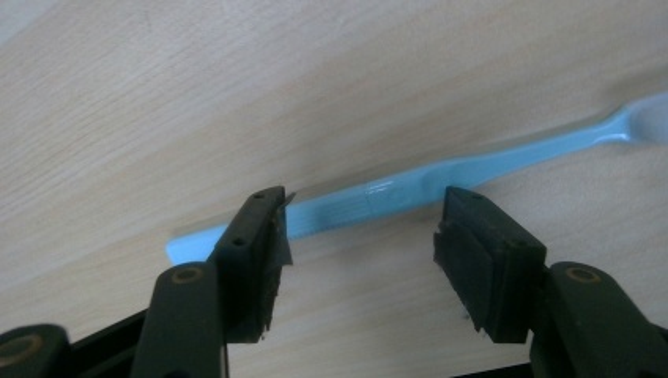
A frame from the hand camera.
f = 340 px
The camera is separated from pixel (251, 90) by 12.0 cm.
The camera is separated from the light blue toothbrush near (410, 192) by 12.4 cm.
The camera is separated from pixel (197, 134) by 13.0 cm.
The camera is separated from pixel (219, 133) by 12.9 cm.
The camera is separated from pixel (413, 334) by 15.3 cm.
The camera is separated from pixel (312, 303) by 15.5 cm.
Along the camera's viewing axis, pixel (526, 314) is 7.0 cm out.
